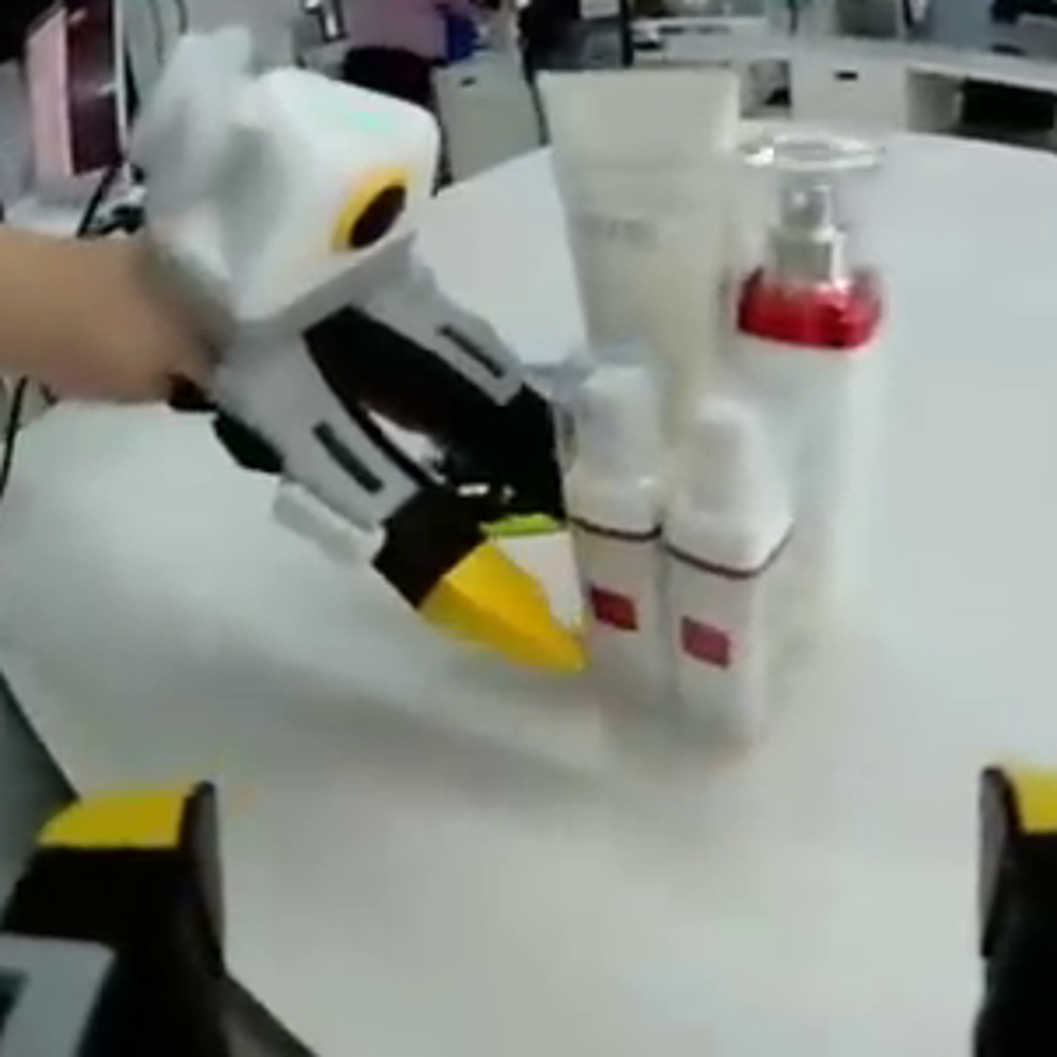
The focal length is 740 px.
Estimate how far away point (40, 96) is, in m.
0.605
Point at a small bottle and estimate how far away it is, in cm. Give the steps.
Pixel: (733, 505)
Opposite edges: (669, 562), (780, 574)
Size in the image = sqrt((780 - 669)**2 + (574 - 562)**2) = 112 px
Real size ~ 2.8 cm
Depth = focal length * real size / size in the image = 740 * 2.8 / 112 = 18.5 cm
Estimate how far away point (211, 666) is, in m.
0.265
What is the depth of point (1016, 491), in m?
0.298
